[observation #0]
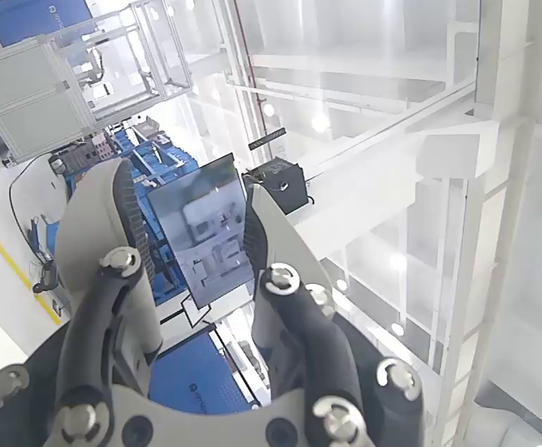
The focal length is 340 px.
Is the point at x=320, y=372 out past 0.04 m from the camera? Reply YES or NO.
YES
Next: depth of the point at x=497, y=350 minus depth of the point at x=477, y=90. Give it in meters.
Estimated 2.72 m.
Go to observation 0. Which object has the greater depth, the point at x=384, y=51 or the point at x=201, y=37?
Looks like the point at x=201, y=37.
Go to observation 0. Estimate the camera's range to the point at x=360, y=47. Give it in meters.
It's about 4.74 m away.
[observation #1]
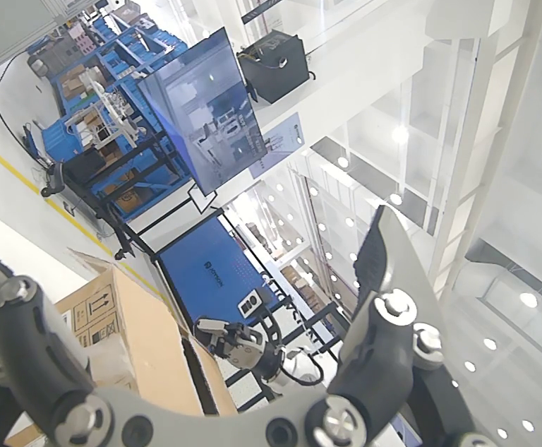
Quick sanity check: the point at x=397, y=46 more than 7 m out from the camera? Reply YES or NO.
NO
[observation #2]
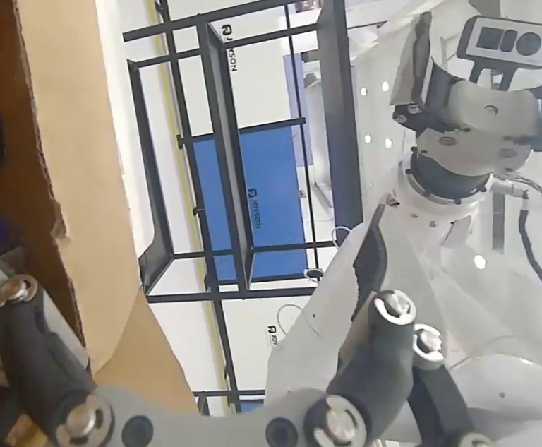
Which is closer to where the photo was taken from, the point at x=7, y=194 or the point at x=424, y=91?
Closer: the point at x=7, y=194
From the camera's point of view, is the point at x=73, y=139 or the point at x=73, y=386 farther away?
The point at x=73, y=139 is the farther one.
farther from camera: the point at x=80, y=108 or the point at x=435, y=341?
My answer is the point at x=80, y=108.
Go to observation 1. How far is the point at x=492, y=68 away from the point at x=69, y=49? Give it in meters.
Looks like 4.99 m.
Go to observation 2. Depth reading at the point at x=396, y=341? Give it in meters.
Somewhere near 0.08 m.
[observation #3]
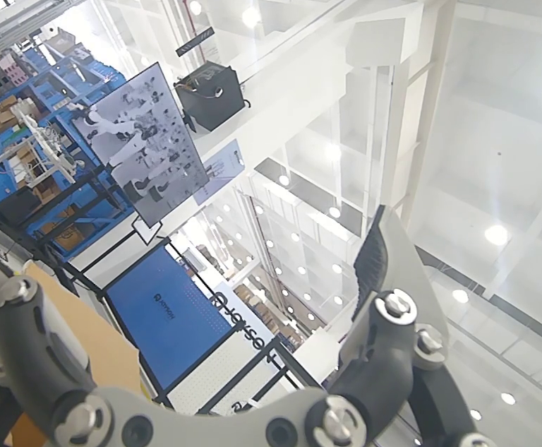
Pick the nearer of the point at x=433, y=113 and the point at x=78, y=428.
The nearer one is the point at x=78, y=428.
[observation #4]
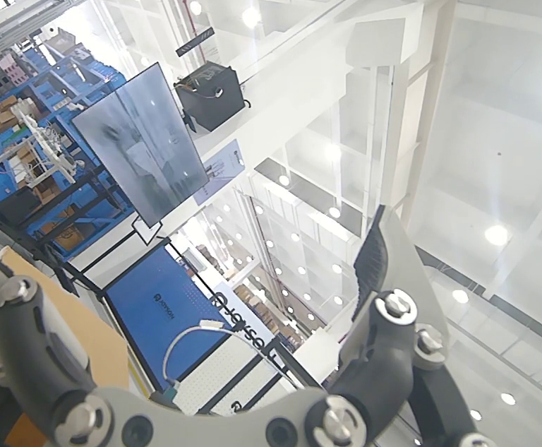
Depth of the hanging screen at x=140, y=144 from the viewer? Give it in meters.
I'd estimate 2.07 m.
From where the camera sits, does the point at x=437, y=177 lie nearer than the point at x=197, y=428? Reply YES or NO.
NO
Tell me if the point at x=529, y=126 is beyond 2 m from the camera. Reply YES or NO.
YES
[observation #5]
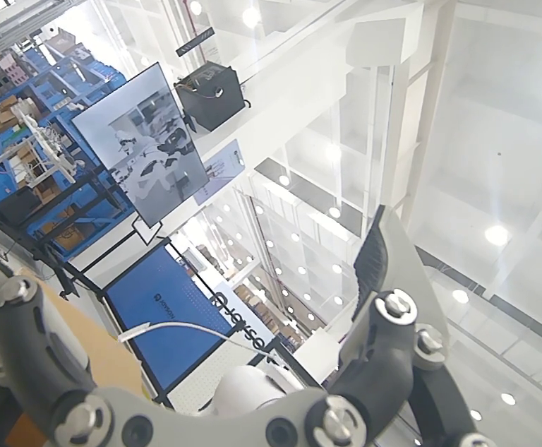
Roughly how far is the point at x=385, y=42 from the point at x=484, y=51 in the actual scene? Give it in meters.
roughly 1.45 m
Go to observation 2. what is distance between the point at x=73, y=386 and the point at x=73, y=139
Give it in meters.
I get 0.10 m.
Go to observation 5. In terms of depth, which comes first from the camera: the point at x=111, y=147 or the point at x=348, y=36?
I'd say the point at x=111, y=147.
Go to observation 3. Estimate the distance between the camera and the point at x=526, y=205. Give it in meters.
Somewhere near 4.28 m.
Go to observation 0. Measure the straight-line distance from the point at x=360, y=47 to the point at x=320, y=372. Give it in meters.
Close to 5.42 m.
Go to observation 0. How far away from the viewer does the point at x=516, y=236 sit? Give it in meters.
4.62 m.
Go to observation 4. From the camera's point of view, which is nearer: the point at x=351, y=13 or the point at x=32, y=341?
The closer one is the point at x=32, y=341.
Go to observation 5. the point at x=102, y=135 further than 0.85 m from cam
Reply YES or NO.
YES
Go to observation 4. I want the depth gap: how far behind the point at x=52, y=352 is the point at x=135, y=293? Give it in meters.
Depth difference is 2.54 m.
